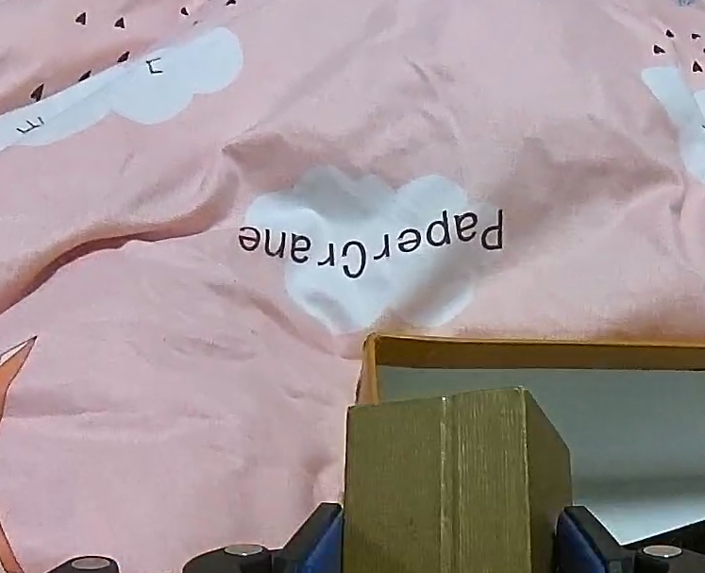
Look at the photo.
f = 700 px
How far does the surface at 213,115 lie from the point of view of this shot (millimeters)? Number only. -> 465
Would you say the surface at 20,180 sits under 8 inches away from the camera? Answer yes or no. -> No
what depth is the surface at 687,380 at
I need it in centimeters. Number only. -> 29.7
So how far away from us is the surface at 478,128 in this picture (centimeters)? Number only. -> 44.0
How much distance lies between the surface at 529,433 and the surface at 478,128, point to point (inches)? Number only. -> 13.2
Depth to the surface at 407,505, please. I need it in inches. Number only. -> 5.3
